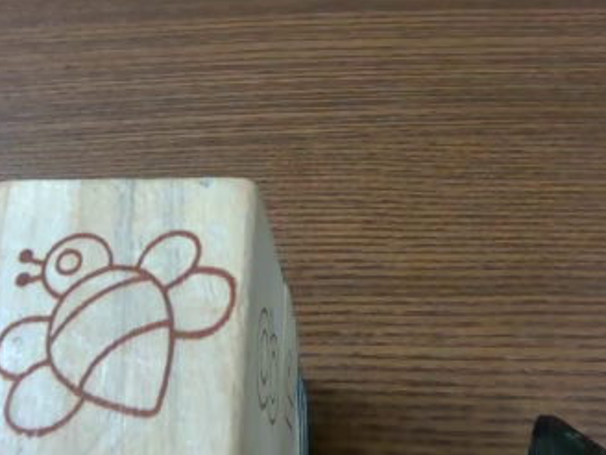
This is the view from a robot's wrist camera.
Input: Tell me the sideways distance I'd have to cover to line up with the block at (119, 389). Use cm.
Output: 1.8 left
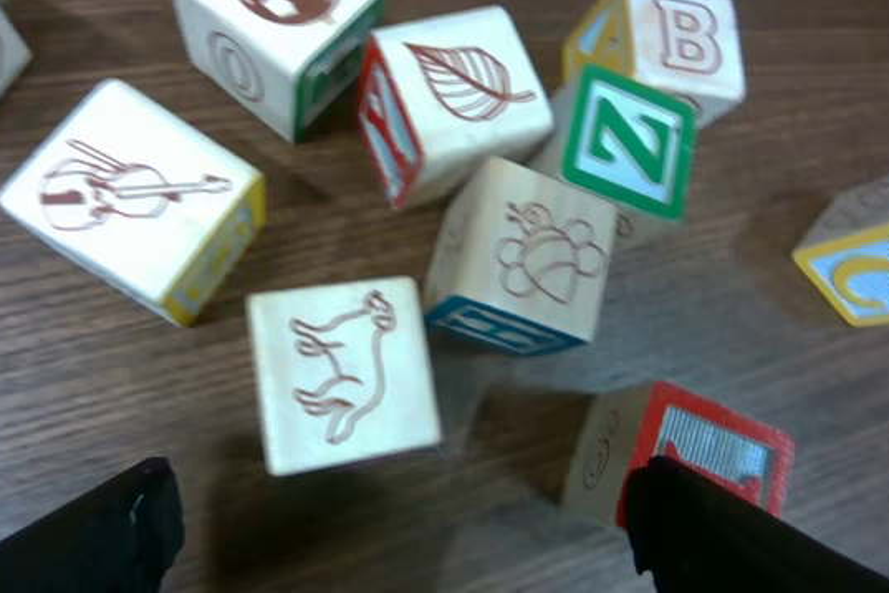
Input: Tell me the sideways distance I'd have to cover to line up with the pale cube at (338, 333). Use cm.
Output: 1.2 left
